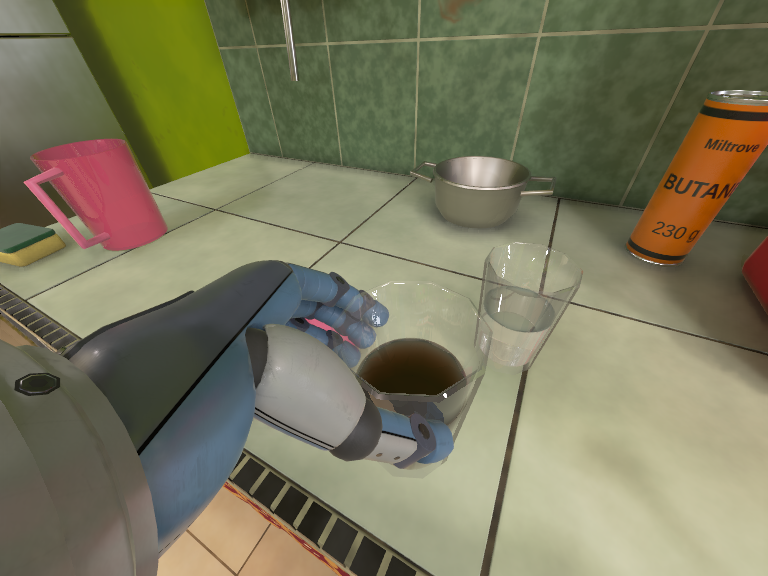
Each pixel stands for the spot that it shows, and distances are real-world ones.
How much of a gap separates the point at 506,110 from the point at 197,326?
0.626 m

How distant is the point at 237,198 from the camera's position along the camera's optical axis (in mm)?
629

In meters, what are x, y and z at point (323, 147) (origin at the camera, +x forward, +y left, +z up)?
(0.758, 0.153, 0.355)

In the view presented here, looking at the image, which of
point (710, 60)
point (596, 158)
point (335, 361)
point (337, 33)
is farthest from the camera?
point (337, 33)

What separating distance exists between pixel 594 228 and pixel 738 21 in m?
0.277

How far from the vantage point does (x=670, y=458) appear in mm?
222

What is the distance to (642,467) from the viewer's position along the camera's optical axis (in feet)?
0.715

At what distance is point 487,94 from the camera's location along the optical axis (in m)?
0.533

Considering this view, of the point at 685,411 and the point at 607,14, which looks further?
the point at 607,14

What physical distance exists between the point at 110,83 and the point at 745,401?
1652 millimetres

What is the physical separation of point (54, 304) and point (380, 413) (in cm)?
50.8

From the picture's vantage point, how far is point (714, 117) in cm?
31.0

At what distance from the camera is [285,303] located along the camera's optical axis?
0.322 feet

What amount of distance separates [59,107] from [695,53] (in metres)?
1.441

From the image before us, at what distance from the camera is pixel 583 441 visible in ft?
0.765

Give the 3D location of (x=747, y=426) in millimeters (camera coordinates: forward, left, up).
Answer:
(237, -288, -110)

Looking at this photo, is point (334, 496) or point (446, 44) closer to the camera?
point (334, 496)

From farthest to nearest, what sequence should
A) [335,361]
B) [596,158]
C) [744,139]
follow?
[596,158] > [744,139] > [335,361]

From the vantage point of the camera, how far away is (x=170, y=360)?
0.188 feet

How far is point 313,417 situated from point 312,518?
0.574ft

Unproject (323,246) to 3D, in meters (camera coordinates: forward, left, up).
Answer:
(0.469, 0.095, 0.065)

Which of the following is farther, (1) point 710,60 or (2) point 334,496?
(1) point 710,60

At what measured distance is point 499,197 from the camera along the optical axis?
44.6cm
